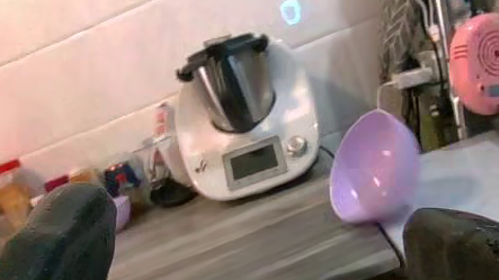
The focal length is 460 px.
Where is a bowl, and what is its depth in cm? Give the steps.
Location: (376, 163)
Endpoints: (375, 110), (375, 220)
Size in the image = 220 − 110 = 110 px
True size ≈ 13.5 cm
Depth = focal length × true size / size in the image = 460 × 13.5 / 110 = 56.5 cm
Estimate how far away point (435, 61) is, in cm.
80.0
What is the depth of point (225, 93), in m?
0.872
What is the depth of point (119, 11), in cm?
109.5
